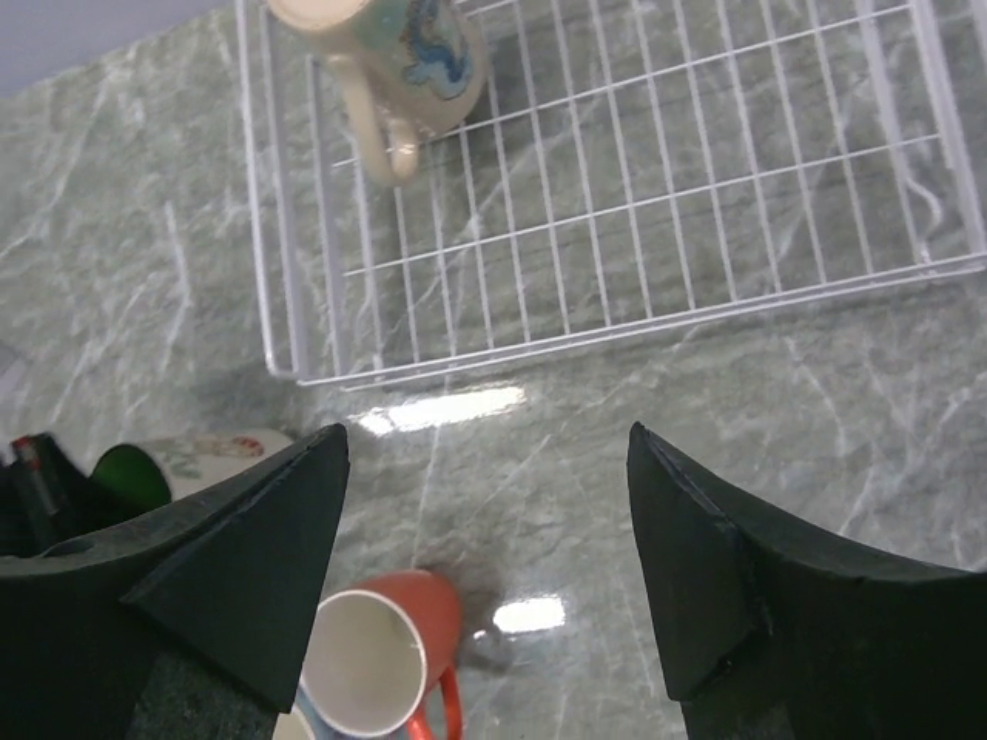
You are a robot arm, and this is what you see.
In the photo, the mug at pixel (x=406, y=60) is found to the left of the gripper.
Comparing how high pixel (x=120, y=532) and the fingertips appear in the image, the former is lower.
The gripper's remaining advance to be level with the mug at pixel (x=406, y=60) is 26.9 cm.
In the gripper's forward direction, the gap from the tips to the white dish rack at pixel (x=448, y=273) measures 27.2 cm.
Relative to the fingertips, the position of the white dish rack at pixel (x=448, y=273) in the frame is higher.
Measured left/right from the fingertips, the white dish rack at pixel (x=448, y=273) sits 4.1 cm left.
